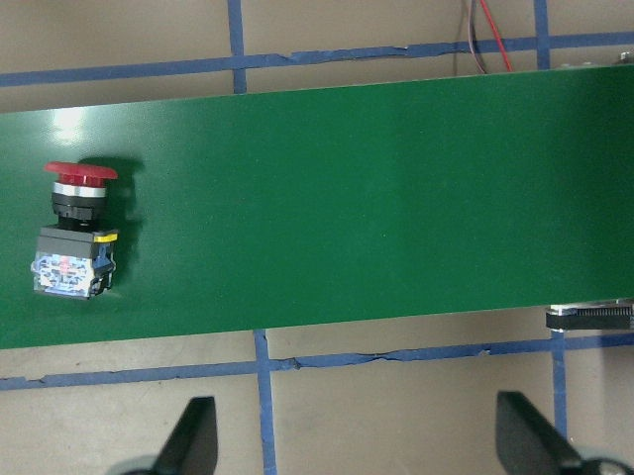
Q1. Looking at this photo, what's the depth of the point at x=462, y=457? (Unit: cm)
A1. 38 cm

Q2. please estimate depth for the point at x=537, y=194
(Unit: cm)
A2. 29 cm

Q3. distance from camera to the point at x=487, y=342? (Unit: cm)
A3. 37 cm

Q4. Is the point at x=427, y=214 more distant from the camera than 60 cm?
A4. no

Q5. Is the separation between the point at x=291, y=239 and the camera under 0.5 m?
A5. yes

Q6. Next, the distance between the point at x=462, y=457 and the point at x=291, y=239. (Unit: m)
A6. 0.24 m

